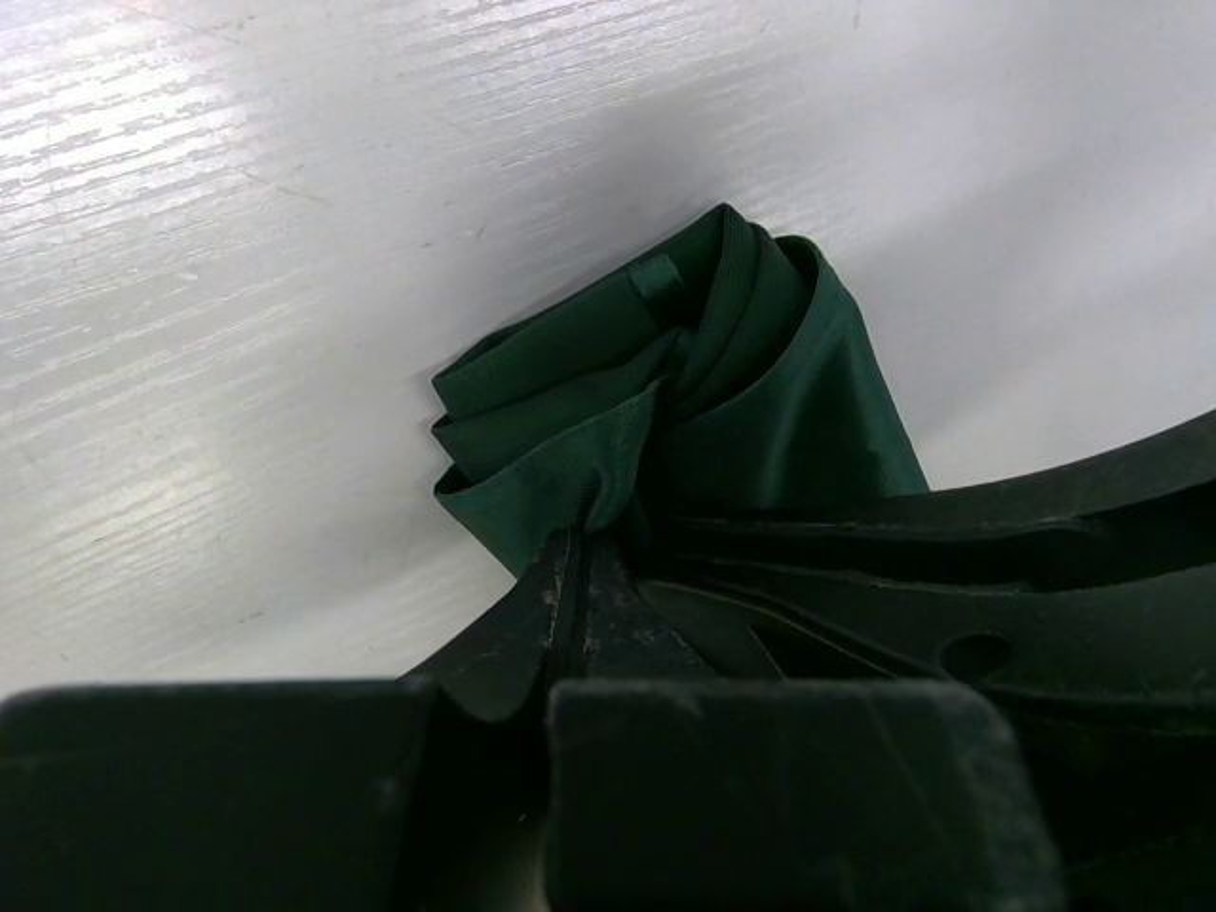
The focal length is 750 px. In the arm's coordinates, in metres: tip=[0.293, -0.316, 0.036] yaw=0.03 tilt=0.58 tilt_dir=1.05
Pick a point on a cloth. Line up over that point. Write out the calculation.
Cloth: pixel (707, 380)
Going straight down, the gripper lands at: (552, 496)
Gap right in the picture ≈ 0.025 m
Gap up in the picture ≈ 0.032 m
Picture right, in the arm's axes = (cos(yaw), sin(yaw)) = (cos(0.03), sin(0.03)) = (1.000, 0.030)
Picture up, in the arm's axes = (-sin(yaw), cos(yaw)) = (-0.030, 1.000)
Move = gap right × picture right + gap up × picture up = 0.025 × (1.000, 0.030) + 0.032 × (-0.030, 1.000) = (0.024, 0.033) m
New position = tip + move = (0.293, -0.316) + (0.024, 0.033) = (0.317, -0.283) m
Length of the move = √(0.024² + 0.033²) = 0.041 m
Lined up already (within 0.02 m)? 0.041 ≥ 0.02, so no
